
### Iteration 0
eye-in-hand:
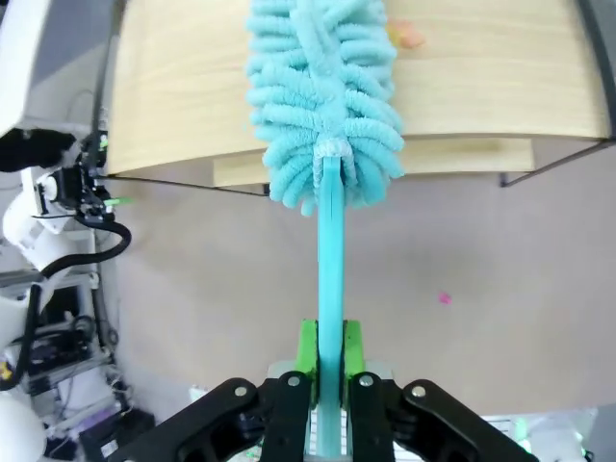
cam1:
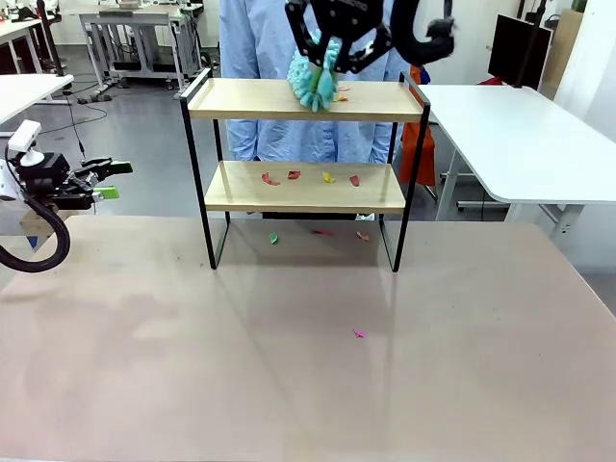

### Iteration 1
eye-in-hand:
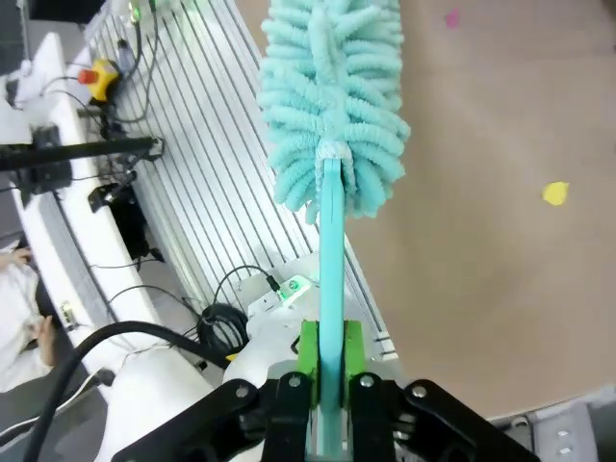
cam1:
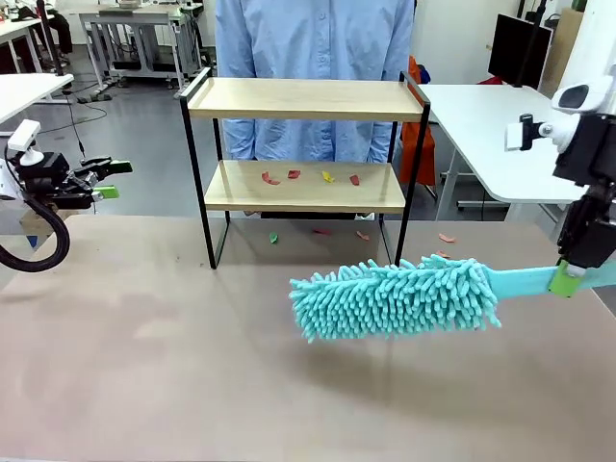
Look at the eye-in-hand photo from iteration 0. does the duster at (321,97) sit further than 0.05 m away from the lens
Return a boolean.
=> true
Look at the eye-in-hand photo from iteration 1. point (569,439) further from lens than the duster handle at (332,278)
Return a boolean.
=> true
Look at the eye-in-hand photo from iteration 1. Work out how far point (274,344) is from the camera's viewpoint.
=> Point (274,344) sits about 0.462 m away.
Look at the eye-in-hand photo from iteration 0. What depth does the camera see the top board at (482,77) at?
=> 0.181 m.
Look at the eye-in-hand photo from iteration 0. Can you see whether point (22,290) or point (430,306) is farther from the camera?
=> Point (22,290), by depth.
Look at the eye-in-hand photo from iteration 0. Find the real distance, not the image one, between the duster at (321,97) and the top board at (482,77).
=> It's about 0.128 m.
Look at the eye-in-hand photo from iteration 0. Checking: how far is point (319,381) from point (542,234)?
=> About 0.501 m apart.
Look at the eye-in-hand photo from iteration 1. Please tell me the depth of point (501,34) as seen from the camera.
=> 0.279 m, roughly.
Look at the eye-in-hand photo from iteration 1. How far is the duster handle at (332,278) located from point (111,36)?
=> It's about 0.903 m.
